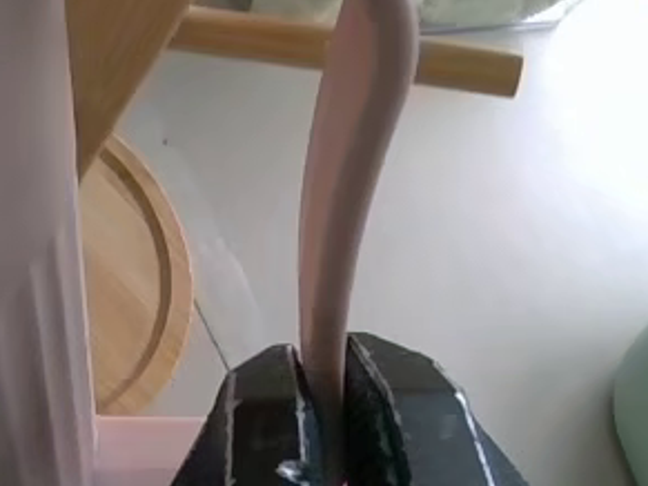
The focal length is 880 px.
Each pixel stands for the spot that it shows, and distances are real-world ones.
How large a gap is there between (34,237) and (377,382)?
34mm

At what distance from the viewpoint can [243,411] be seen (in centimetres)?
7.7

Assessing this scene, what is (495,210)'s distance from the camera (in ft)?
1.463

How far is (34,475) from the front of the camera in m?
0.097

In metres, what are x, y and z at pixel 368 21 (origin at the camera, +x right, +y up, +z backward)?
(0.003, 0.017, -0.070)

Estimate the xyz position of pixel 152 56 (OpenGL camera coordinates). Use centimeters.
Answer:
(-3.4, 3.7, -17.5)

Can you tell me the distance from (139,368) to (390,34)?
20.3cm

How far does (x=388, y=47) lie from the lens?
70 mm

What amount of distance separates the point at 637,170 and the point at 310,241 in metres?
0.501

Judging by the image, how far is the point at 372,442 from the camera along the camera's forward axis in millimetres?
76

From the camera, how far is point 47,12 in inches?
2.87

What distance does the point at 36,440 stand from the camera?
0.094m

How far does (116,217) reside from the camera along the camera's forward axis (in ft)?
0.900

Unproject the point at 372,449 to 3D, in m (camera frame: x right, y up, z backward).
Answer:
(0.004, -0.018, -0.076)

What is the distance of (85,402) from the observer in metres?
0.107
